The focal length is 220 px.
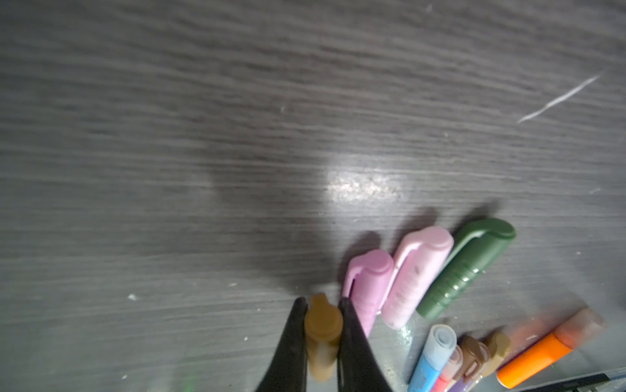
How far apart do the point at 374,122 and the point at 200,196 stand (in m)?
0.06

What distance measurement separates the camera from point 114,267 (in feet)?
0.24

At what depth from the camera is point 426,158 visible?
0.07 metres

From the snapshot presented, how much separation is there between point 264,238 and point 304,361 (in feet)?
0.14

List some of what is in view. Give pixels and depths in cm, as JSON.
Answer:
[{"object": "brown pen cap", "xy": [323, 325], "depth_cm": 7.5}]

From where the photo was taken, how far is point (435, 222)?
0.296ft

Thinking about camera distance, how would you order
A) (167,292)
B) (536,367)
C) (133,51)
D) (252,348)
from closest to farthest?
(133,51) → (167,292) → (252,348) → (536,367)

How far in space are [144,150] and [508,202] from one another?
0.423ft

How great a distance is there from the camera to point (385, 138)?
2.56 inches

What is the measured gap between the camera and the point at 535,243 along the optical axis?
0.11m

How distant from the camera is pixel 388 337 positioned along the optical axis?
14.9cm

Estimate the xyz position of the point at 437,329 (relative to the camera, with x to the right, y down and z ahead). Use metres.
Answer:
(0.079, 0.091, 0.149)

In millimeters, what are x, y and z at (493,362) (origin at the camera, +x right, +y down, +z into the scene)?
(139, 132, 176)

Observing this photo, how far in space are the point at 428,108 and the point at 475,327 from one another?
18.0cm

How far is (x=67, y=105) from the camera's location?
0.157ft

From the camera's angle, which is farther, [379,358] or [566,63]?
[379,358]

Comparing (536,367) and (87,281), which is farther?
(536,367)

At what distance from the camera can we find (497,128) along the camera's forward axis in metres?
0.07
